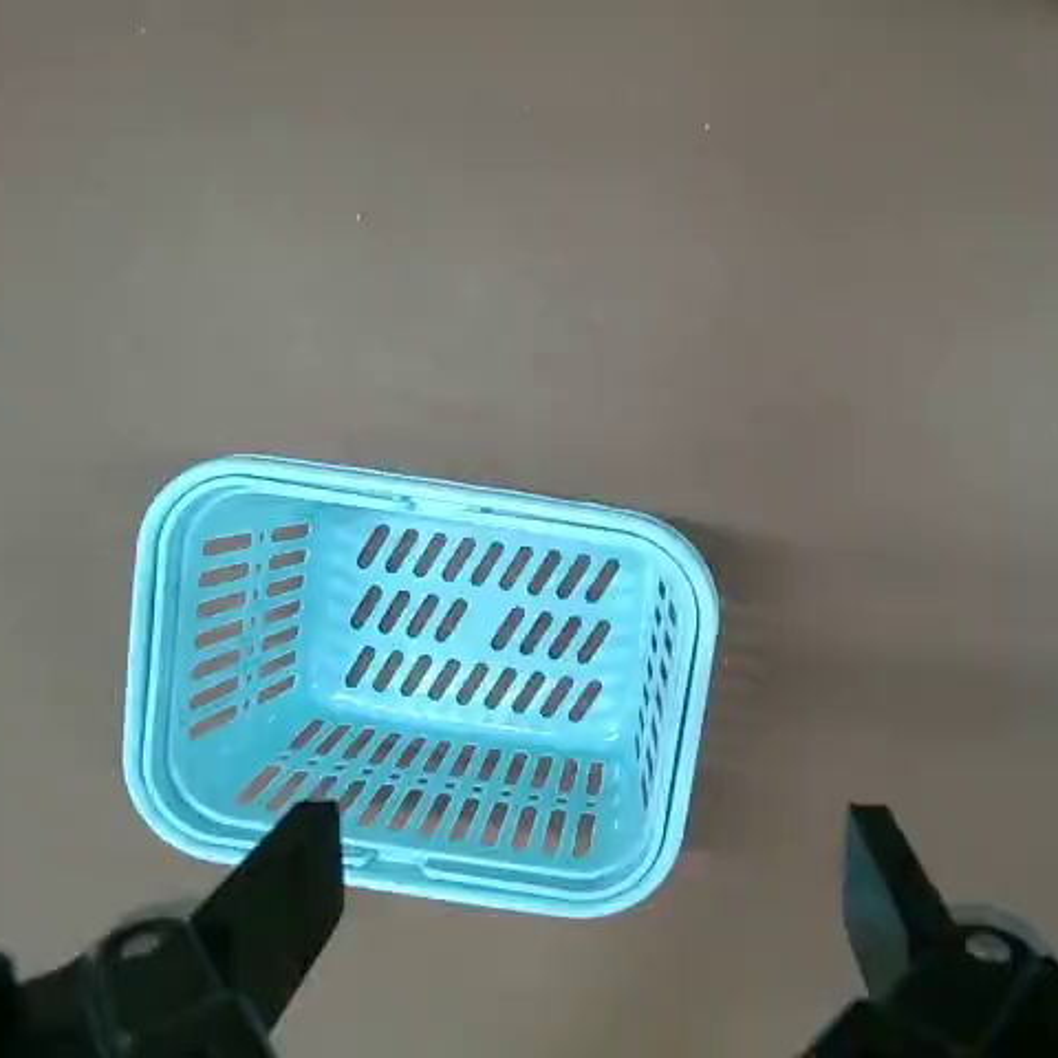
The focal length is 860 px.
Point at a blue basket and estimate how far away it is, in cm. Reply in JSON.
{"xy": [474, 666], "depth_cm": 65.2}
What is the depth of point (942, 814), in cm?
65.9
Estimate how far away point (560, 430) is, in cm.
63.1
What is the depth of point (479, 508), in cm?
45.9
